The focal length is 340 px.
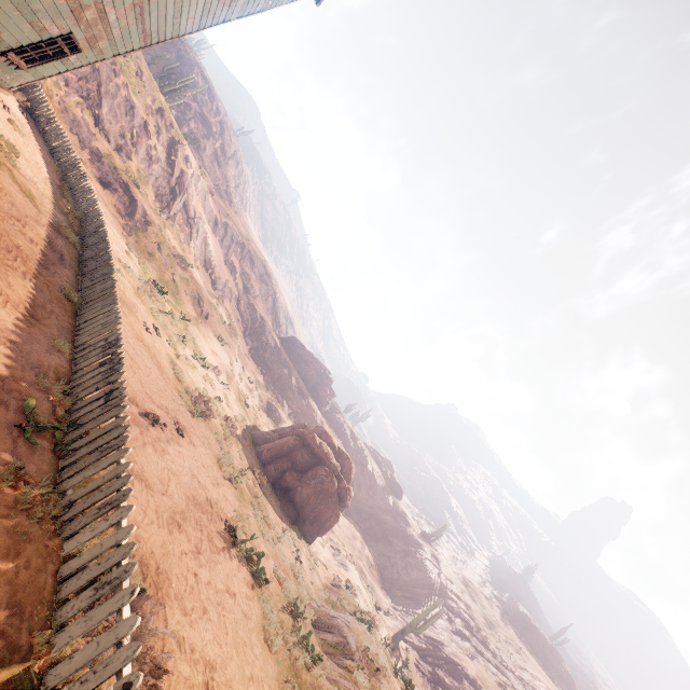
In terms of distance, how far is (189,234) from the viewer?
33906mm

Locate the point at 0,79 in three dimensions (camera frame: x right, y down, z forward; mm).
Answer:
(-8908, -6873, 8922)

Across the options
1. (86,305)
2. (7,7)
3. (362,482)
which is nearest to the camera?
(7,7)

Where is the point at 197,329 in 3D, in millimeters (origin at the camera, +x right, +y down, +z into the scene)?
(-10864, -1154, 25469)

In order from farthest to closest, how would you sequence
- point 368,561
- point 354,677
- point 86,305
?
point 368,561 → point 354,677 → point 86,305

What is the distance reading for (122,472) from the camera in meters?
4.62

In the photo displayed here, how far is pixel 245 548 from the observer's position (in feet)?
31.0

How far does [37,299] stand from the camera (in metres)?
7.16

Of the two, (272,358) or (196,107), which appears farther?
(196,107)

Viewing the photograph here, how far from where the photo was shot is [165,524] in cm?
645

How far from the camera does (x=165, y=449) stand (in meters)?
8.23

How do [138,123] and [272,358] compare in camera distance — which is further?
[272,358]

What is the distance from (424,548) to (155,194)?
5353cm

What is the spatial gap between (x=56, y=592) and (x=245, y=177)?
73723 millimetres

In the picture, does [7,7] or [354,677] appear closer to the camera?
[7,7]

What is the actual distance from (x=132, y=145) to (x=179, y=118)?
109 ft

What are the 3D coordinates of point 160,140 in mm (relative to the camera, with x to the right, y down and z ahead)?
(-16631, -18376, 31031)

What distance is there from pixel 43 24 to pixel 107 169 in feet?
62.2

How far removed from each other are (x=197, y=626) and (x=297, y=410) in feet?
136

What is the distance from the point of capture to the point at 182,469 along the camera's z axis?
8617mm

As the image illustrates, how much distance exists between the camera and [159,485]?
697 centimetres

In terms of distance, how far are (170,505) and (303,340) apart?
64.7 meters

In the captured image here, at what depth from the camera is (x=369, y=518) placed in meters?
49.4
